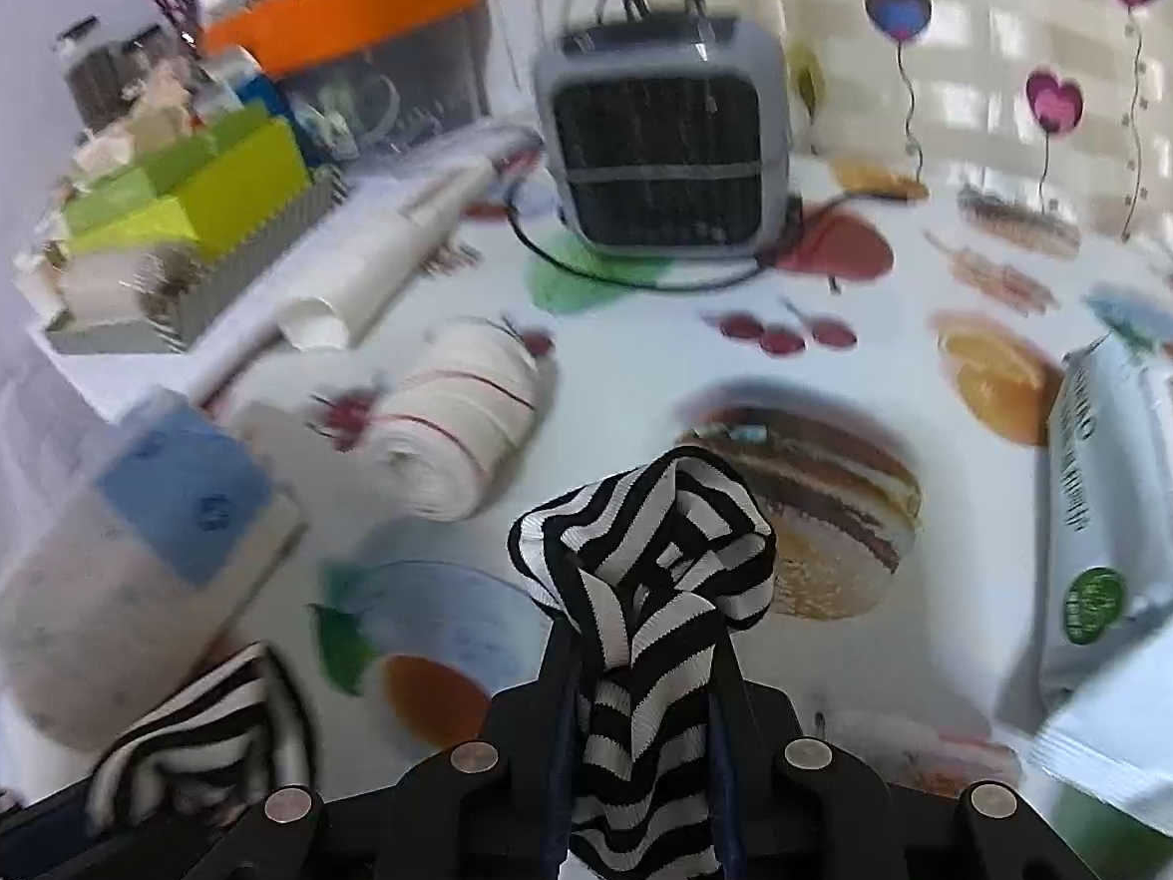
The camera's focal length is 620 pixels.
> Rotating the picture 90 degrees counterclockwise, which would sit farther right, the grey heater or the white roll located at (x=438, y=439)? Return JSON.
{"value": "the white roll"}
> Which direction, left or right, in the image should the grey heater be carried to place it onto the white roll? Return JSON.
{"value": "left"}
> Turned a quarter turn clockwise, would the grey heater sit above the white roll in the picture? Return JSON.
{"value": "no"}
